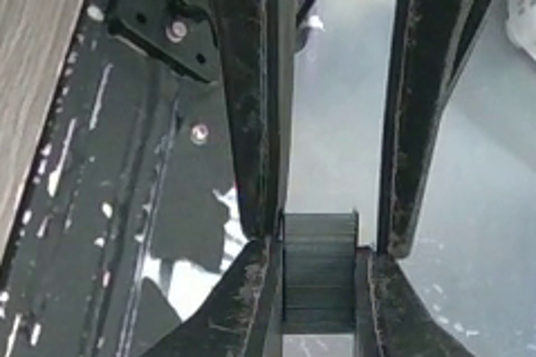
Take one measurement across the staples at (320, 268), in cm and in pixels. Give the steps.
Physical span: about 2.0 cm
Opposite edges: (320, 214), (320, 333)
Span in the image = 333 - 214 = 119 px
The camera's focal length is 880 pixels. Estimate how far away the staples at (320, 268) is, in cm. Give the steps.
Depth = focal length * physical span / span in the image = 880 * 2.0 / 119 = 14.8 cm
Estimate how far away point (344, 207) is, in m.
0.53
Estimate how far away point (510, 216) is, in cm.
69.1
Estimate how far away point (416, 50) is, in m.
0.13
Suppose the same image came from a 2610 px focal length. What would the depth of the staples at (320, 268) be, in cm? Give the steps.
Depth = focal length * physical span / span in the image = 2610 * 2.0 / 119 = 43.9 cm
